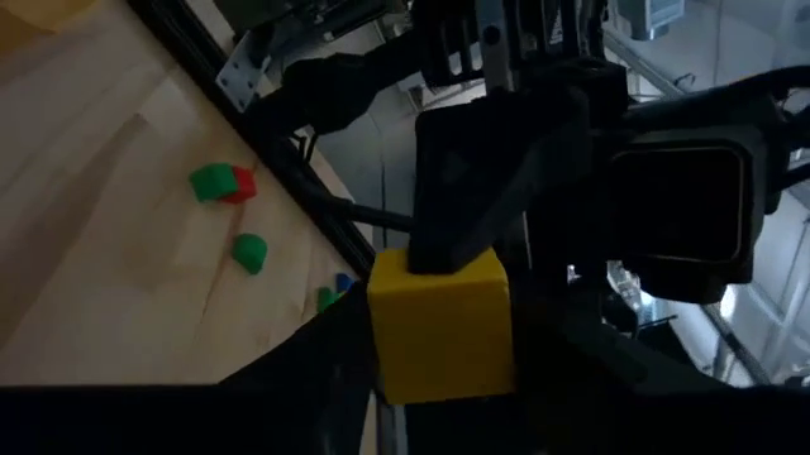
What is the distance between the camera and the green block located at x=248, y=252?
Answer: 44 centimetres.
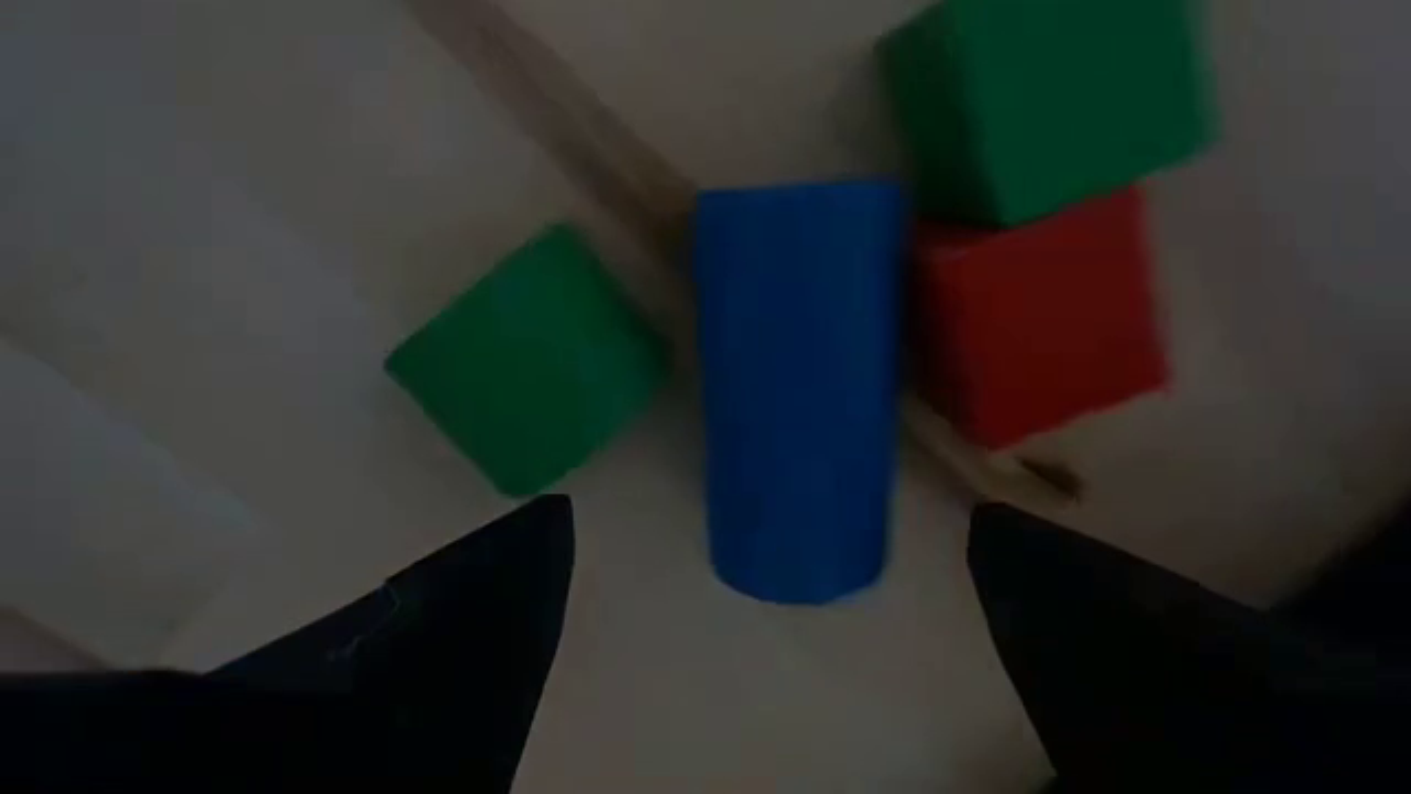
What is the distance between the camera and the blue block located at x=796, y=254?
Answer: 10 centimetres.
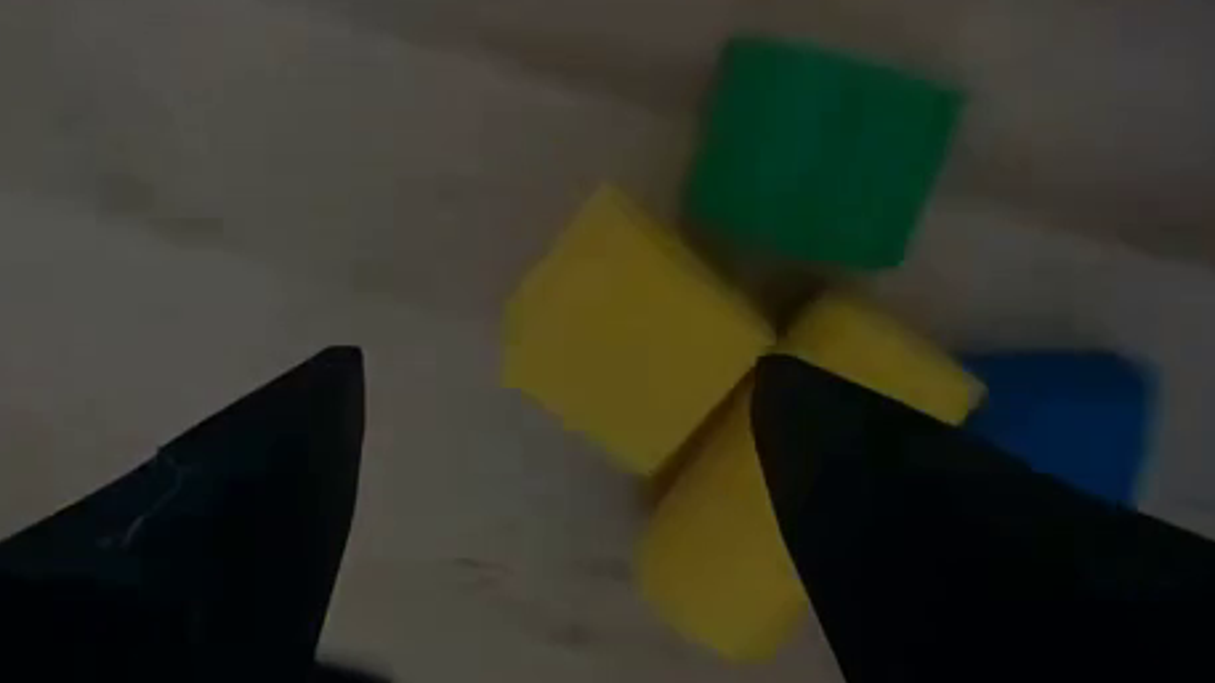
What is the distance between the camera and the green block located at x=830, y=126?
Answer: 13 centimetres.
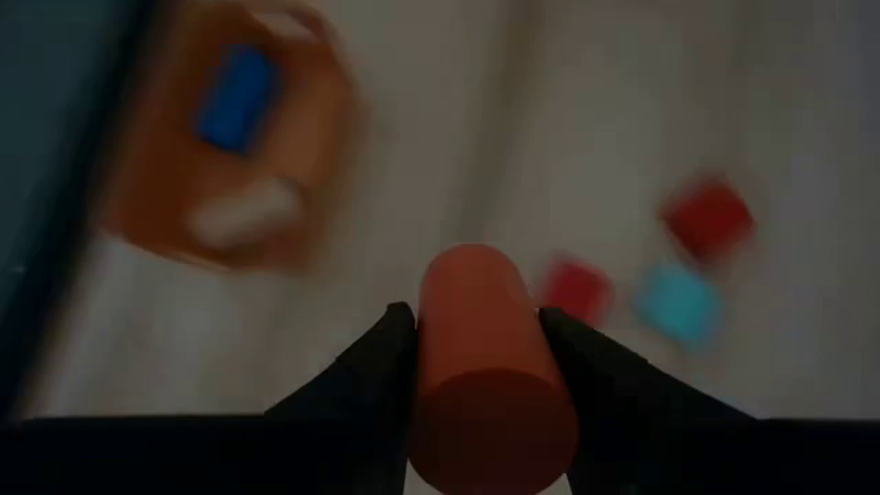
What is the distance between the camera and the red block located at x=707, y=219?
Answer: 23 centimetres.
